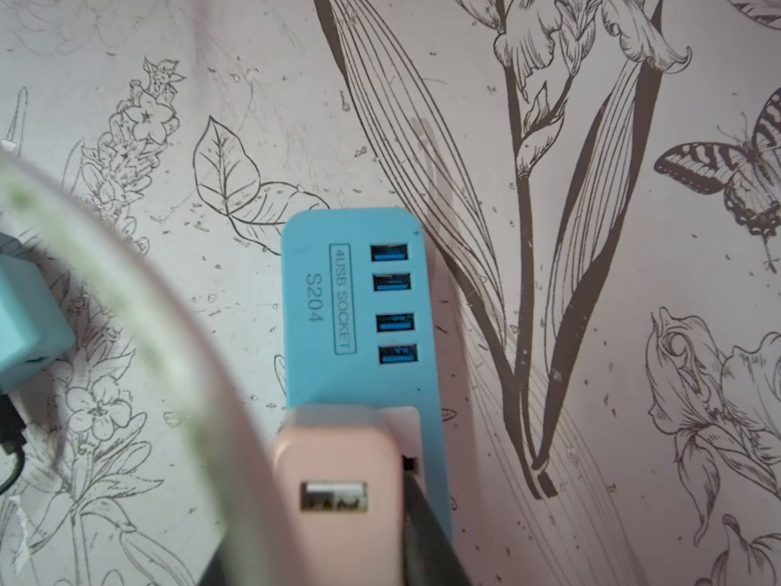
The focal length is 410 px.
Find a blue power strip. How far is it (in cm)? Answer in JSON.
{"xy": [356, 299], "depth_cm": 13.4}
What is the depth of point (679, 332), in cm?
17.4
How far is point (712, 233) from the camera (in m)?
0.184
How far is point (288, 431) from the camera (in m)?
0.077
